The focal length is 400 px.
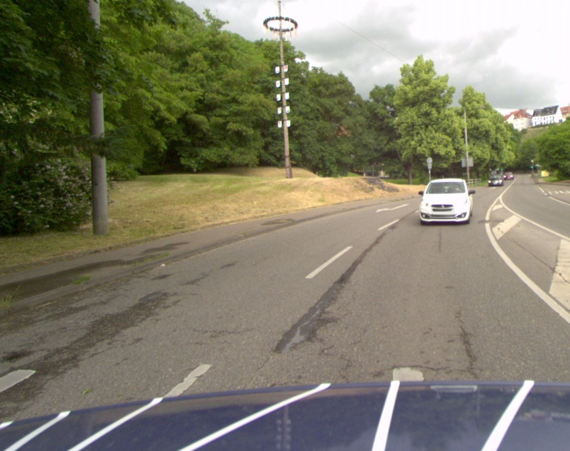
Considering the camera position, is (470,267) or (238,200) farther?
(238,200)

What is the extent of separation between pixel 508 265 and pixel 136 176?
26.4 m

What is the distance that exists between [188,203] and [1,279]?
10794 mm

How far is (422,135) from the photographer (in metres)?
41.3

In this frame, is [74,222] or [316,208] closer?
[74,222]

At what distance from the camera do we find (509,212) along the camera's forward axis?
1498cm

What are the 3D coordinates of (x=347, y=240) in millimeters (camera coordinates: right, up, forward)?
(1799, -424, 10935)

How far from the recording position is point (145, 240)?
12.1 meters

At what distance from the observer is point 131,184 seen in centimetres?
2617

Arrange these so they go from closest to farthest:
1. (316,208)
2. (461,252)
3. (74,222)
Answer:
(461,252)
(74,222)
(316,208)

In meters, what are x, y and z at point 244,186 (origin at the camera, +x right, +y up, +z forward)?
(-2.29, 2.58, 27.45)

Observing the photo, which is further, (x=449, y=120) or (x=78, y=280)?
(x=449, y=120)

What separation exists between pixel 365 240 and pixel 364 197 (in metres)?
16.3

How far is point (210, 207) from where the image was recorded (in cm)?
1785

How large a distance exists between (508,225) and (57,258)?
11713 millimetres

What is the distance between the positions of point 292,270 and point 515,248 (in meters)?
4.85

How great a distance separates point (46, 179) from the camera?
12.2 metres

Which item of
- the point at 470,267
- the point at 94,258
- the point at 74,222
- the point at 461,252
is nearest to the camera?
the point at 470,267

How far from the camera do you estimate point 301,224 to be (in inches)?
580

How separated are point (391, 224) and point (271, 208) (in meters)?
6.83

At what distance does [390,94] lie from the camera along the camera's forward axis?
6296 cm

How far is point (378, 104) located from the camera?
58.8 meters

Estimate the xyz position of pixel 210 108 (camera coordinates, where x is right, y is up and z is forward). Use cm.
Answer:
(-694, 1193, 4288)
